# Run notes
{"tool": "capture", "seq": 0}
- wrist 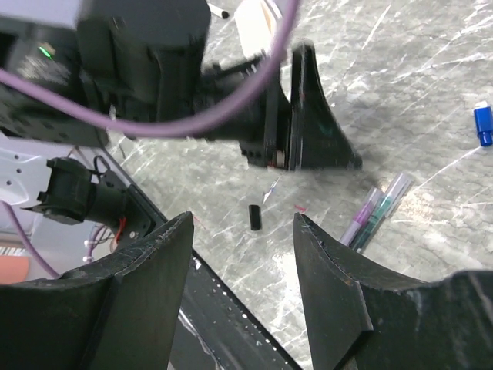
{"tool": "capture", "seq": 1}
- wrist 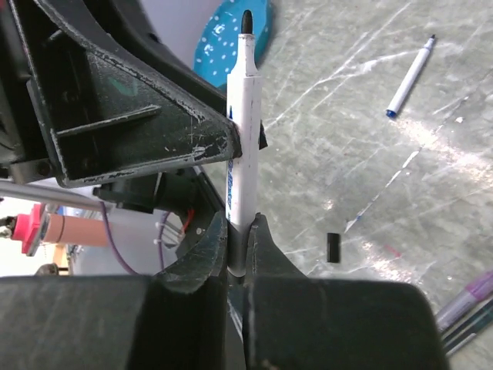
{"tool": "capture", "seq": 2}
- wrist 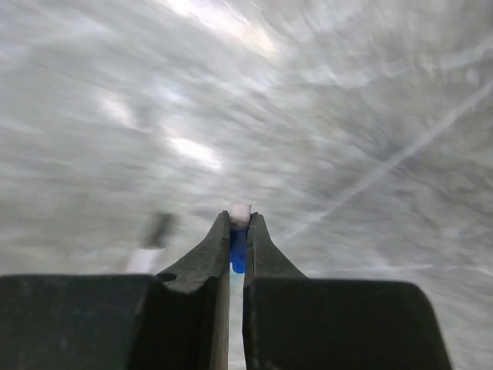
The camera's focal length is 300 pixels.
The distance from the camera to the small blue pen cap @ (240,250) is 0.112m.
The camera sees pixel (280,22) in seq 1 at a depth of 0.472m.
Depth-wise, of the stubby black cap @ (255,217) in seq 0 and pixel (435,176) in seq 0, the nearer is pixel (435,176) in seq 0.
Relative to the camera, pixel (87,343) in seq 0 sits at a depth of 0.061m.
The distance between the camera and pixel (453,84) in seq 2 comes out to 0.195m.
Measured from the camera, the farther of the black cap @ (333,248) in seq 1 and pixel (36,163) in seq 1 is the black cap @ (333,248) in seq 1.
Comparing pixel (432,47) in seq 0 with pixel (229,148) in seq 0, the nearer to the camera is pixel (432,47) in seq 0.
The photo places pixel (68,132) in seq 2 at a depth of 0.250m.
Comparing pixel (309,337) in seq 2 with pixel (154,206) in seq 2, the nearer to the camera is pixel (309,337) in seq 2.
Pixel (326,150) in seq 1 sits 0.355m from the camera.
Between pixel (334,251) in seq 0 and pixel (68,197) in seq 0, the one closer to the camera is pixel (334,251) in seq 0.
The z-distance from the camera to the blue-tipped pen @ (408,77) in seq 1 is 0.300m.
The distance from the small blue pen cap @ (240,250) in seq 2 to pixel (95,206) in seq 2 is 0.203m.
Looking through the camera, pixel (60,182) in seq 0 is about 0.416m away.
